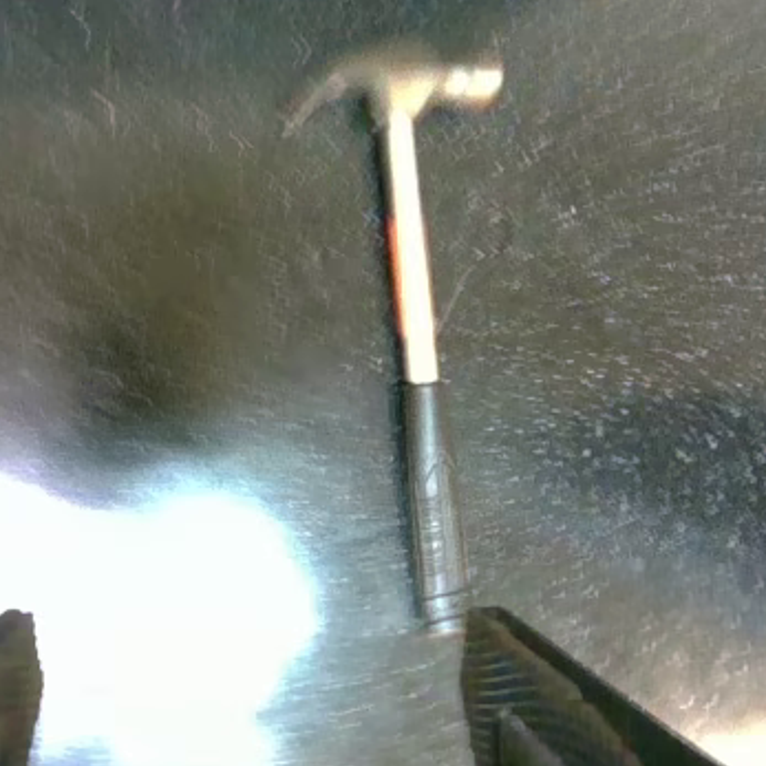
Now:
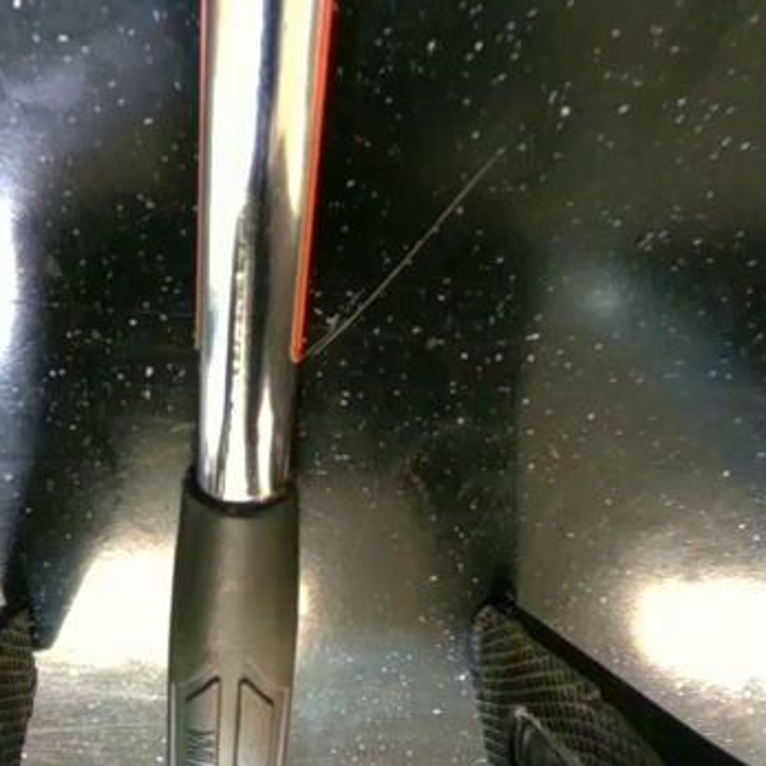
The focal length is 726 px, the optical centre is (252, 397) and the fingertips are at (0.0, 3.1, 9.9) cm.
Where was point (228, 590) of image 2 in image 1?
[429, 422]
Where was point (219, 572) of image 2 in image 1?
[425, 414]
